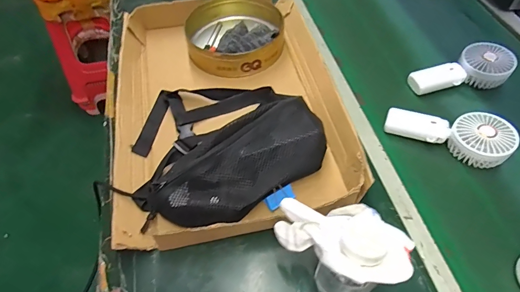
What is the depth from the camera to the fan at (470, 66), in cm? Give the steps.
Opposite edges: (408, 75), (517, 64)
Real span across the view ≈ 20.0 cm
Span in the image = √((517 - 408)² + (75 - 64)²) = 110 px
Focal length ≈ 340 px
Distance from the camera = focal length × real span / span in the image = 340 × 20.0 / 110 = 61.8 cm
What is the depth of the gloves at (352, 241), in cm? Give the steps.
Opposite edges: (279, 205), (413, 268)
Real span across the view ≈ 14.6 cm
Span in the image = √((413 - 279)² + (268 - 205)²) = 148 px
Distance from the camera = focal length × real span / span in the image = 340 × 14.6 / 148 = 33.5 cm
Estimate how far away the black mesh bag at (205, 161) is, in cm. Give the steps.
Opposite edges: (111, 188), (321, 167)
Real span across the view ≈ 32.2 cm
Span in the image = √((321 - 111)² + (188 - 167)²) = 211 px
Distance from the camera = focal length × real span / span in the image = 340 × 32.2 / 211 = 51.9 cm
